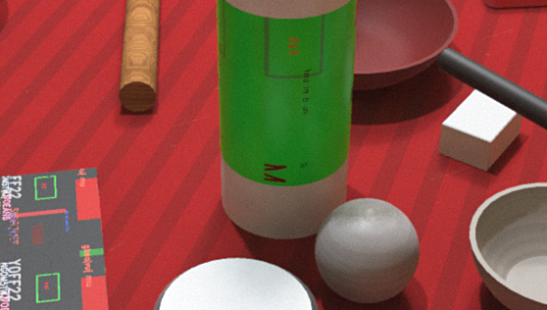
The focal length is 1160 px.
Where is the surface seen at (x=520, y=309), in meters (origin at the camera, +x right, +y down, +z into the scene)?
(0.128, 0.080, 0.605)

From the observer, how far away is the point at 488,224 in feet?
2.143

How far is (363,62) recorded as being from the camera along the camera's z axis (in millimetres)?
825

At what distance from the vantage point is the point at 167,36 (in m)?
0.858

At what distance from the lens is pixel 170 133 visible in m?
0.764

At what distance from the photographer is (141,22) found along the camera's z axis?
2.710 feet

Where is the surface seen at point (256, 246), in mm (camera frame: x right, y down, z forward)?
(-10, 53, 678)

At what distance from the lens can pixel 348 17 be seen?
61.1 centimetres

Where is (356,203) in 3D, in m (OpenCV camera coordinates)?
(0.044, 0.026, 0.624)

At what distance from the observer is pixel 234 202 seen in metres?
0.684

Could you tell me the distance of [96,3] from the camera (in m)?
0.896

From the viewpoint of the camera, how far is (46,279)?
0.632 metres
